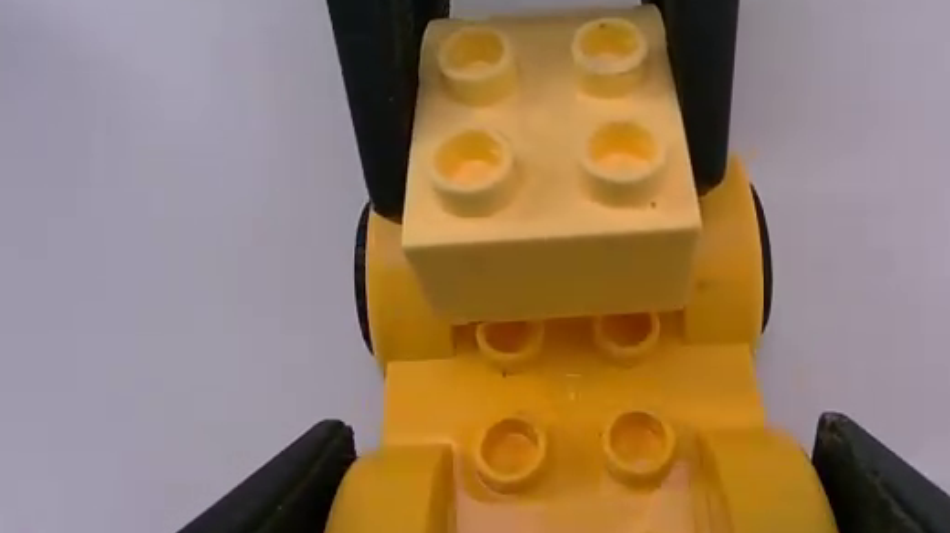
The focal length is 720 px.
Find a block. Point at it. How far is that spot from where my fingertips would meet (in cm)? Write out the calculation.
Where the fingertips would meet: at (581, 458), depth ≈ 9.5 cm
Block: at (550, 207), depth ≈ 8.4 cm
Ahead = object depth - fingertip depth = 8.4 - 9.5 = -1.1 cm
Right of the fingertips ≈ -0.4 cm
Down from the fingertips ≈ -3.4 cm
Straight-line distance = sqrt(ahead^2 + right^2 + down^2) = sqrt((-1.1)^2 + (-0.4)^2 + (-3.4)^2) = 3.6 cm
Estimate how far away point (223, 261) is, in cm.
13.6
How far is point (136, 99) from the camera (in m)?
0.165
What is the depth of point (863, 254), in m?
0.135
